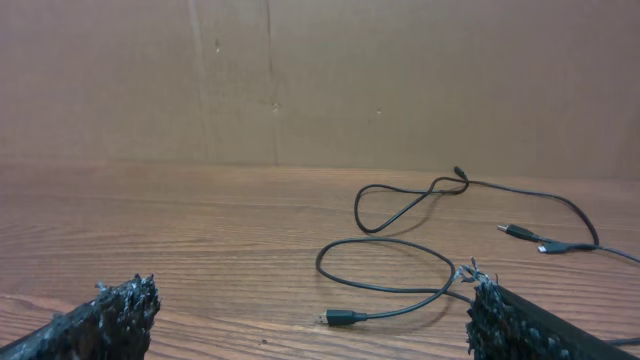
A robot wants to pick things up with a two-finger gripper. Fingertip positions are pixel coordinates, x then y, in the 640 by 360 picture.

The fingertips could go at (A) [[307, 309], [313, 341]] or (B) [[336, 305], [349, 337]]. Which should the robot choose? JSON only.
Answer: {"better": "B", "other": "misses"}

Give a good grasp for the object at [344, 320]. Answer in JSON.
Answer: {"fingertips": [[352, 308], [357, 333]]}

